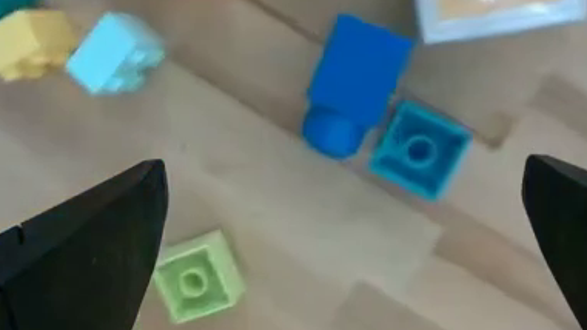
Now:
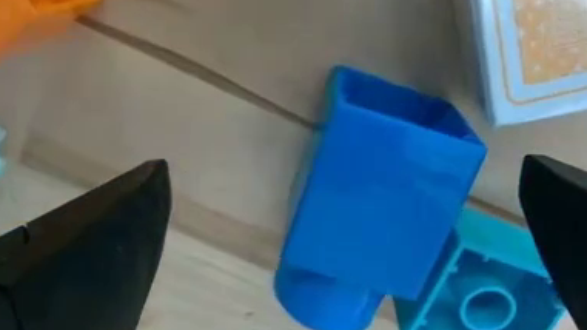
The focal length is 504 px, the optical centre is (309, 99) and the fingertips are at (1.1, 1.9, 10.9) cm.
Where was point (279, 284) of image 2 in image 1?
[306, 123]
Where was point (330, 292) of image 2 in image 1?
[334, 119]
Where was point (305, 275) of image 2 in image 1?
[321, 110]
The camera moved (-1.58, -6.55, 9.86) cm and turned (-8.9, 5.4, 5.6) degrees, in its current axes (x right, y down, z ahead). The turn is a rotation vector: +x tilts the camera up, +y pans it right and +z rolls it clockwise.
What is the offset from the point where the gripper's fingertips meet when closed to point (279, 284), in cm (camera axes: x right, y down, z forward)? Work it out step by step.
Match in image 1: (306, 123)
Lens distortion: small
Without the rotation = (306, 123) rotated by (8.9, -5.4, -5.6) degrees = (257, 47)
Parallax in y = 47 − 284 = -237 px
Pixels from centre = 47 − 99 = -52 px
Depth = (focal length × move down − pixels from centre × move ahead) ÷ parallax = (504 × (-6.55) − (-52) × 9.86) ÷ (-237) = (-3301.2 − (-512.72)) ÷ (-237) = -2788.48 ÷ (-237) = 11.8 cm
Right of the camera = (x − centre x) × depth ÷ focal length = (279 − 309) × 11.8 ÷ 504 = -0.7 cm
Down from the camera = (y − centre y) × depth ÷ focal length = (284 − 99) × 11.8 ÷ 504 = 4.3 cm
From the fingertips = (right, down, depth) − fingertips = (-0.7, 4.3, 11.8) − (1.1, 1.9, 10.9) = (-1.8, 2.4, 0.9) cm
Between the fingers? no
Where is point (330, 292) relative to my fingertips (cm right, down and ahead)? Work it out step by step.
Match in image 1: (334, 119)
Lens distortion: small
Without the rotation = (334, 119) rotated by (8.9, -5.4, -5.6) degrees = (284, 40)
Parallax in y = 40 − 292 = -252 px
Pixels from centre = 40 − 99 = -59 px
Depth = (focal length × move down − pixels from centre × move ahead) ÷ parallax = (504 × (-6.55) − (-59) × 9.86) ÷ (-252) = (-3301.2 − (-581.74)) ÷ (-252) = -2719.46 ÷ (-252) = 10.8 cm
Right of the camera = (x − centre x) × depth ÷ focal length = (330 − 309) × 10.8 ÷ 504 = 0.5 cm
Down from the camera = (y − centre y) × depth ÷ focal length = (292 − 99) × 10.8 ÷ 504 = 4.1 cm
From the fingertips = (right, down, depth) − fingertips = (0.5, 4.1, 10.8) − (1.1, 1.9, 10.9) = (-0.6, 2.2, -0.1) cm
Between the fingers? no
